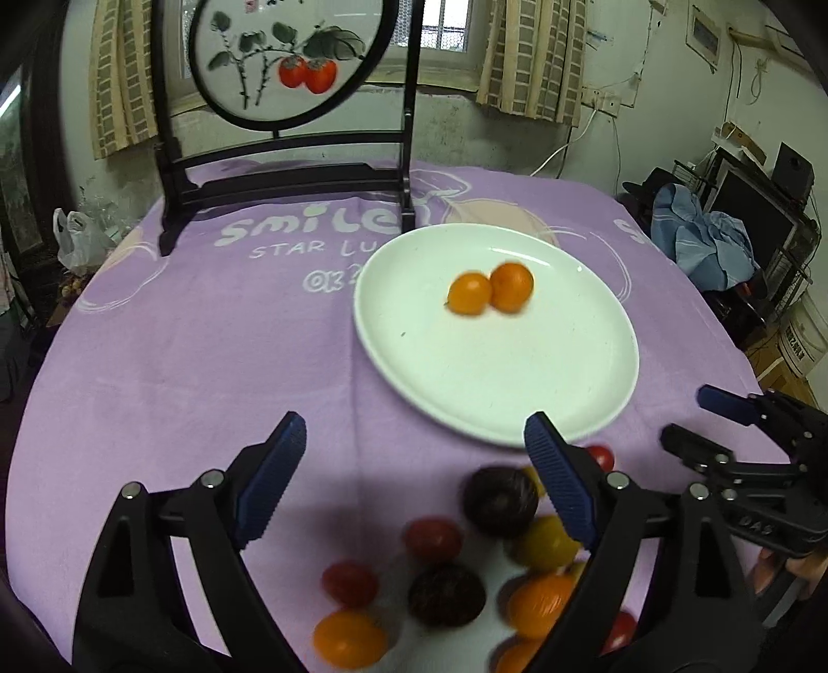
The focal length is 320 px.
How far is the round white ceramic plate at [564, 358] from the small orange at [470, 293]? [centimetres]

Best guess: 10.2 centimetres.

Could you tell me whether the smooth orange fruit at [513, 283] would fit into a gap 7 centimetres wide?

Yes.

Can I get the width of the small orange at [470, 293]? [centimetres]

Roughly 3.8 centimetres.

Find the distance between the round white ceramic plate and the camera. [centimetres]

Its depth is about 25.7 centimetres.

